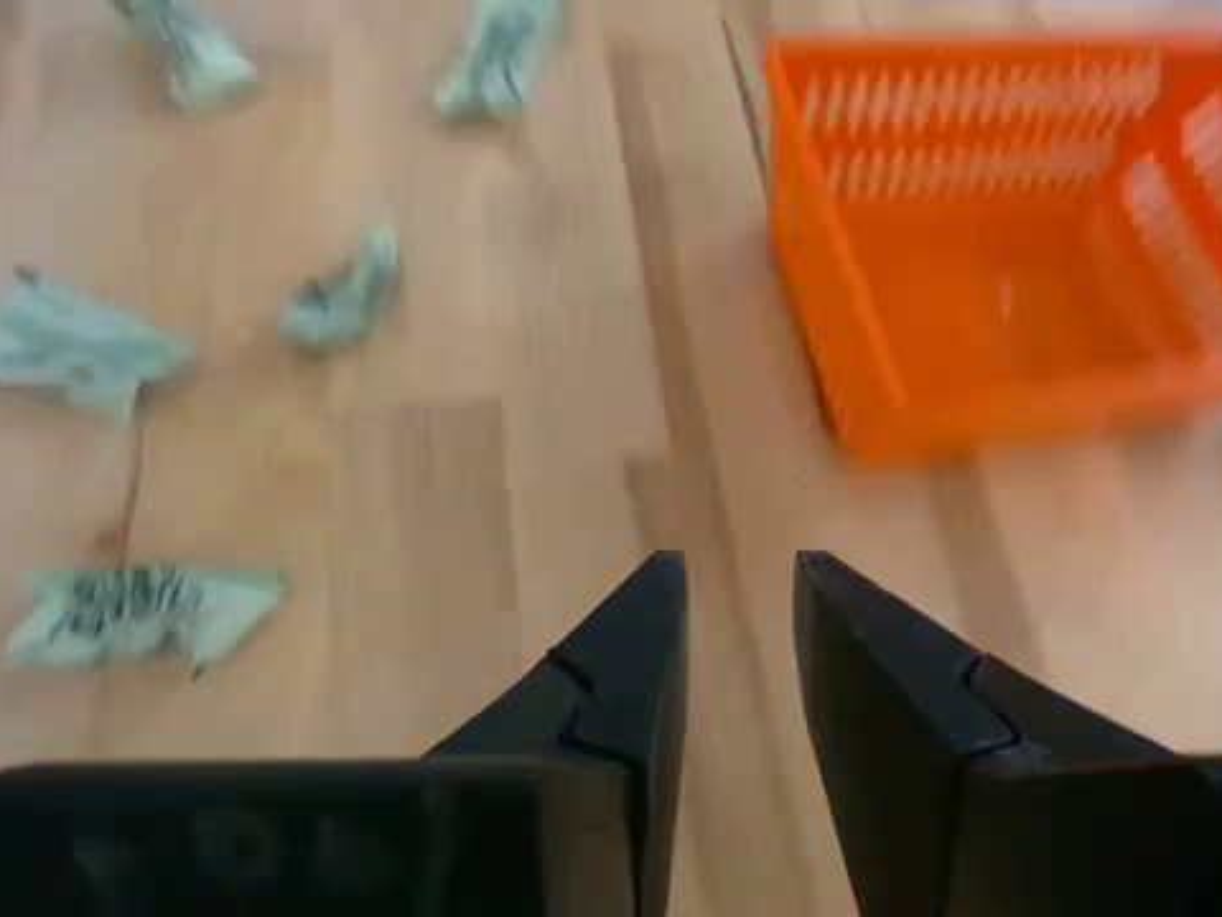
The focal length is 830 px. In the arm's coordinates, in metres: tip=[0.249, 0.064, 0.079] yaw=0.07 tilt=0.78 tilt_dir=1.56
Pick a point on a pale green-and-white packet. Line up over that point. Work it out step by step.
Pale green-and-white packet: at (54, 340)
Spot straight below the gripper: (691, 698)
Offset right in the picture: about -0.163 m
Offset up in the picture: about 0.083 m
Picture right, in the arm's axes = (cos(yaw), sin(yaw)) = (cos(0.07), sin(0.07)) = (0.998, 0.070)
Picture up, in the arm's axes = (-sin(yaw), cos(yaw)) = (-0.070, 0.998)
Move = offset right * picture right + offset up * picture up = -0.163 * (0.998, 0.070) + 0.083 * (-0.070, 0.998) = (-0.168, 0.071) m
Target = tip + move = (0.249, 0.064) + (-0.168, 0.071) = (0.081, 0.135) m
Distance to move = sqrt((-0.168)^2 + 0.071^2) = 0.182 m
Lined up before the move (within 0.02 m)? 0.182 >= 0.02, so no
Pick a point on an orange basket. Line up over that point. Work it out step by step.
Orange basket: at (1078, 253)
Spot straight below the gripper: (691, 698)
Offset right in the picture: about 0.127 m
Offset up in the picture: about 0.143 m
Picture right, in the arm's axes = (cos(yaw), sin(yaw)) = (cos(0.07), sin(0.07)) = (0.998, 0.070)
Picture up, in the arm's axes = (-sin(yaw), cos(yaw)) = (-0.070, 0.998)
Move = offset right * picture right + offset up * picture up = 0.127 * (0.998, 0.070) + 0.143 * (-0.070, 0.998) = (0.117, 0.152) m
Target = tip + move = (0.249, 0.064) + (0.117, 0.152) = (0.366, 0.216) m
Distance to move = sqrt(0.117^2 + 0.152^2) = 0.192 m
Lined up before the move (within 0.02 m)? 0.192 >= 0.02, so no
